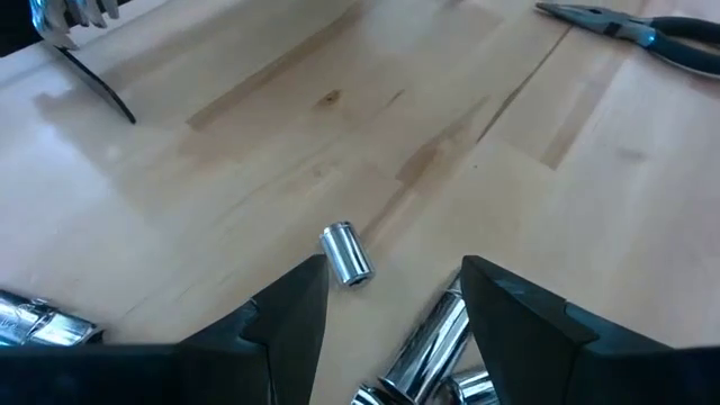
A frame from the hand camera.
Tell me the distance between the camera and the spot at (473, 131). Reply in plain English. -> The spot at (473, 131) is at a depth of 21.0 cm.
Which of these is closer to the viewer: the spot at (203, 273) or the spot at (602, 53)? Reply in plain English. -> Depth-wise, of the spot at (203, 273) and the spot at (602, 53), the nearer is the spot at (203, 273).
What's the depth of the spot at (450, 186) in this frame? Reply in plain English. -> The depth of the spot at (450, 186) is 18.9 cm.
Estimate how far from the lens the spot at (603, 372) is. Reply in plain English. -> The depth of the spot at (603, 372) is 5.2 cm.
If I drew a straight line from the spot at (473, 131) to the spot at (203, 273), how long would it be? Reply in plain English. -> Going straight from the spot at (473, 131) to the spot at (203, 273) covers 16.0 cm.
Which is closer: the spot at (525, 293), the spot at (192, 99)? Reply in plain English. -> Out of the spot at (525, 293) and the spot at (192, 99), closest to the camera is the spot at (525, 293).
